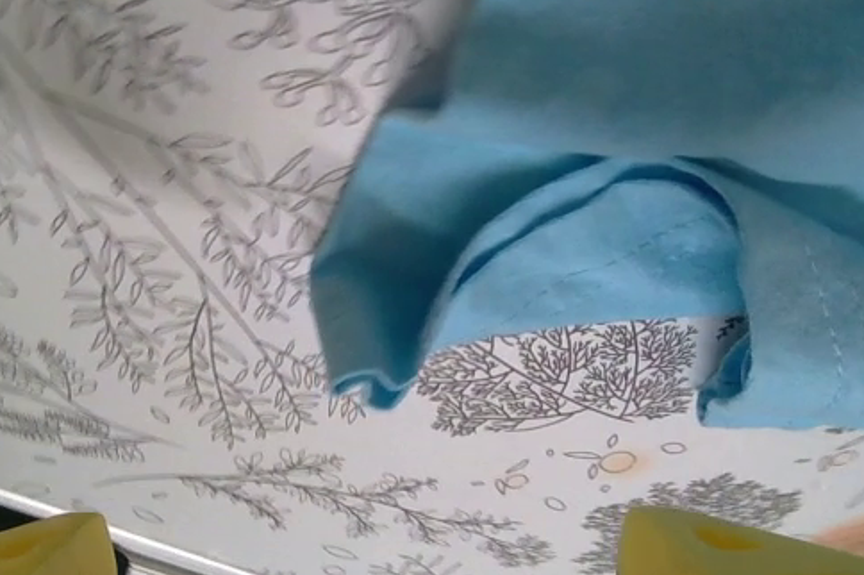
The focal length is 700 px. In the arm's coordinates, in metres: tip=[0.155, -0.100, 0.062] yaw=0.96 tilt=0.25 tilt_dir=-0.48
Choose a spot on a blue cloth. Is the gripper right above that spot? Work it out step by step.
Blue cloth: pixel (670, 131)
Spot straight below the gripper: (357, 384)
Error right in the image ≈ 0.049 m
Error up in the image ≈ 0.037 m
Image right, in the arm's axes = (cos(yaw), sin(yaw)) = (cos(0.96), sin(0.96)) = (0.574, 0.819)
Image up, in the arm's axes = (-sin(yaw), cos(yaw)) = (-0.819, 0.574)
Move = error right · image right + error up · image up = 0.049 · (0.574, 0.819) + 0.037 · (-0.819, 0.574) = (-0.002, 0.061) m
Goal = tip + move = (0.155, -0.100) + (-0.002, 0.061) = (0.153, -0.039) m
Length of the move = √((-0.002)² + 0.061²) = 0.061 m
Lined up (within 0.02 m)? 0.061 ≥ 0.02, so no
